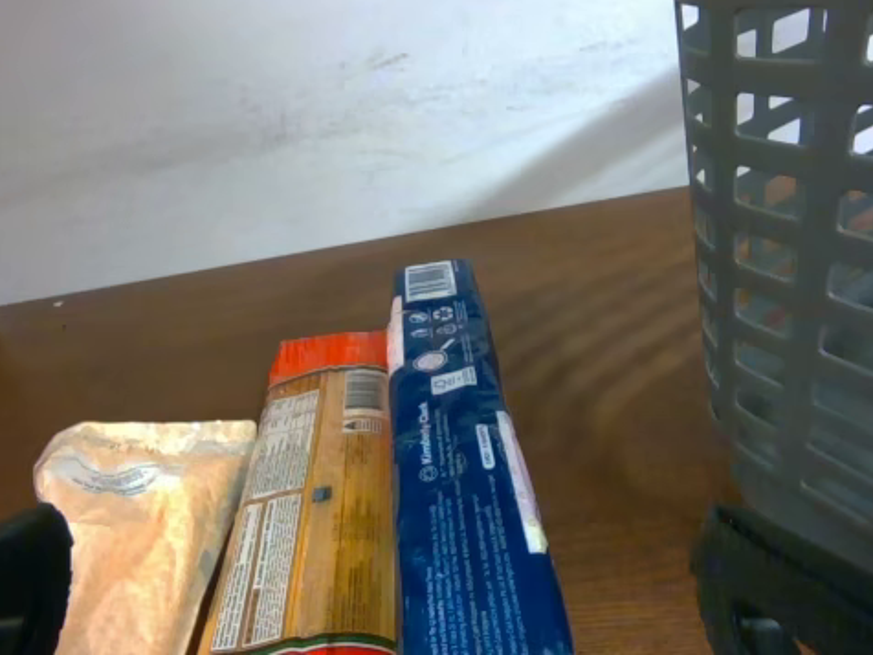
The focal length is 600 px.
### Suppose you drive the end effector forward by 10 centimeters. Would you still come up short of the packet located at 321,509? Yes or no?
Yes.

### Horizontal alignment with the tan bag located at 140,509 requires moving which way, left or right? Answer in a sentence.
To reach the tan bag located at 140,509, the hand has to go left.

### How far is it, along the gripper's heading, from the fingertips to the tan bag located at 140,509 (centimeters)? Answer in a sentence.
In the pointing direction, the distance still to close between the jaws and the tan bag located at 140,509 is 16.9 centimeters.

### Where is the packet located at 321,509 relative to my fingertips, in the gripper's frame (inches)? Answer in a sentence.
You'd move 1.6 inches to the left, 5.4 inches down and 6.0 inches forward.

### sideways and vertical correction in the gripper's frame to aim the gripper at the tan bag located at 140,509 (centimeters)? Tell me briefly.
Shift 14.1 centimeters to the left and 15.4 centimeters down.

